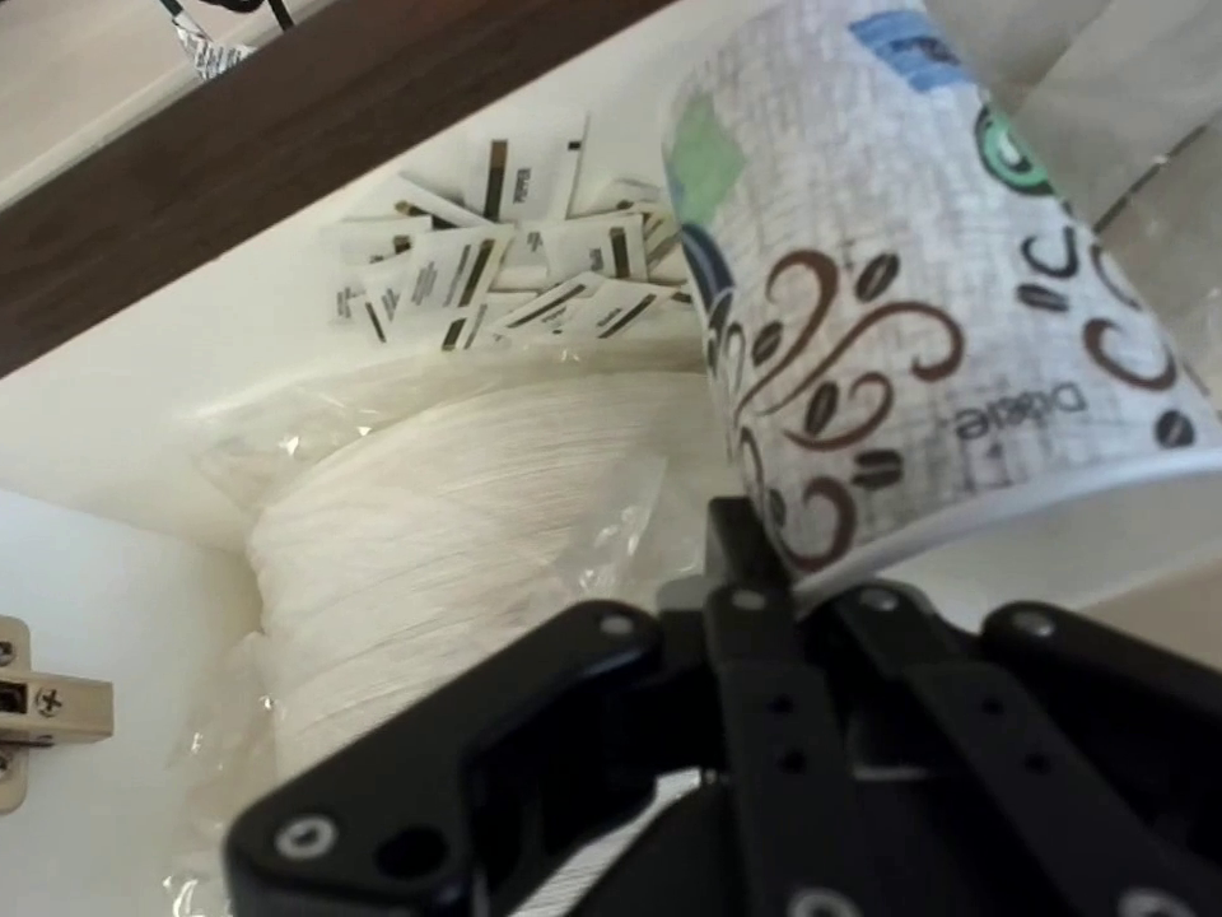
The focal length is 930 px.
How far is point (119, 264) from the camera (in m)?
0.234
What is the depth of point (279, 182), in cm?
21.8
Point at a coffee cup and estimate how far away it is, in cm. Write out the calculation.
Location: (909, 292)
Edge pixels: (742, 480), (1075, 217)
Size in pixels = sqrt((1075 - 742)^2 + (480 - 217)^2) = 424 px
Physical size ≈ 6.4 cm
Distance from the camera = focal length * physical size / size in pixels = 930 * 6.4 / 424 = 14.0 cm
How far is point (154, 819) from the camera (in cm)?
28.8
